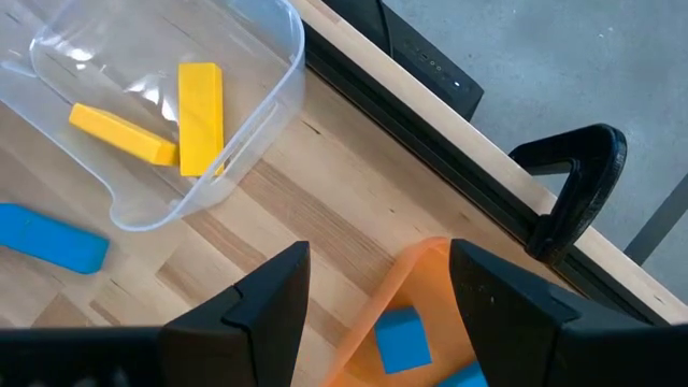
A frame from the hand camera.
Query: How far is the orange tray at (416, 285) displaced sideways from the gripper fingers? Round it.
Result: 4 centimeters to the right
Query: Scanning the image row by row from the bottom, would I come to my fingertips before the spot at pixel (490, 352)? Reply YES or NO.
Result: NO
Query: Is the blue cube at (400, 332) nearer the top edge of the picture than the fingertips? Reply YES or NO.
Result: NO
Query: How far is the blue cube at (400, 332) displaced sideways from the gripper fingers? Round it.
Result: 2 centimeters to the right
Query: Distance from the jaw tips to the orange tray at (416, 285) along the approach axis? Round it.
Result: 12 centimeters
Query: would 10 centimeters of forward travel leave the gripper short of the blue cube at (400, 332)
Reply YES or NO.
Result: NO
